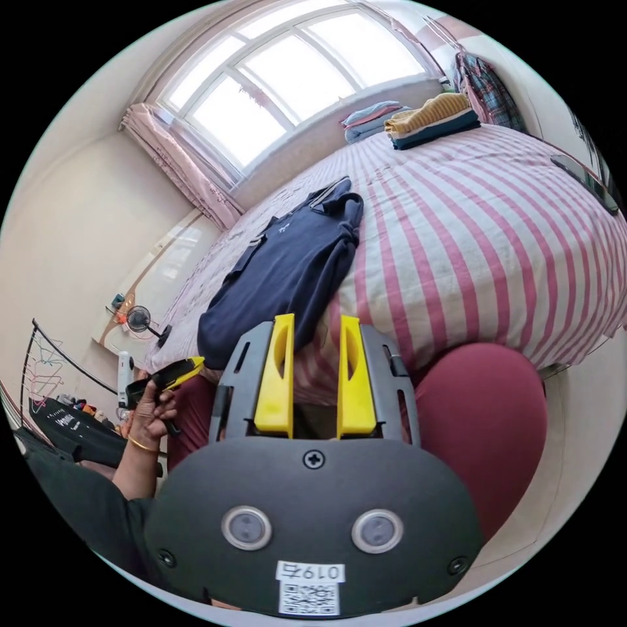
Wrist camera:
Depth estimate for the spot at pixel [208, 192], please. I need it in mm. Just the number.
2103

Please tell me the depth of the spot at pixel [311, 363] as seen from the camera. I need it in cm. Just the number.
30.9

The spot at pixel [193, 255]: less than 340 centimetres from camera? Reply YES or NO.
YES.

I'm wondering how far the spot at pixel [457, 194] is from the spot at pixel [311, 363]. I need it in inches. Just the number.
16.1

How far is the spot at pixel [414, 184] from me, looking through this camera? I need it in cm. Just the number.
33.4

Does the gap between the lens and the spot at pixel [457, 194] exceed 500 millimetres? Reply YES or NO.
NO.

